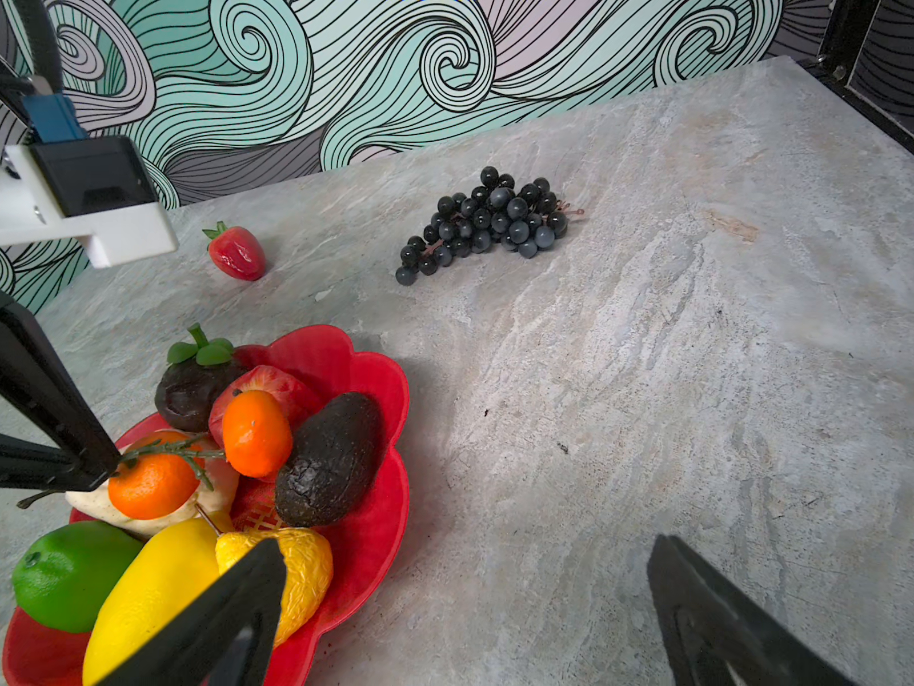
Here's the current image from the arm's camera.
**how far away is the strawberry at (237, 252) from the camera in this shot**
It's roughly 47.7 centimetres from the lens.

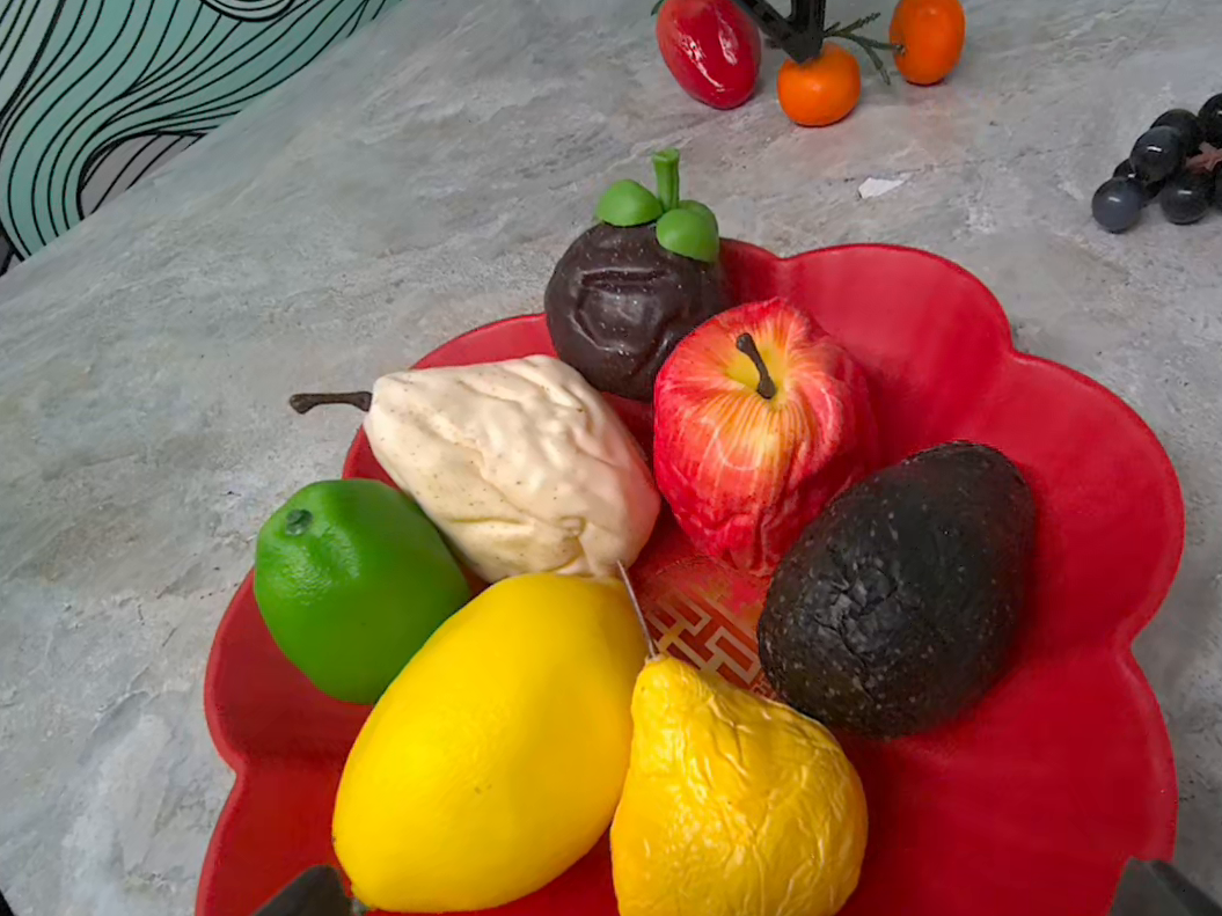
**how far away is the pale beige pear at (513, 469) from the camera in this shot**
It's roughly 21.8 centimetres from the lens.

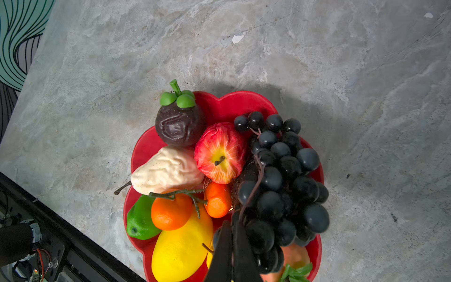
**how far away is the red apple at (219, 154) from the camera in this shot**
It's roughly 17.3 centimetres from the lens.

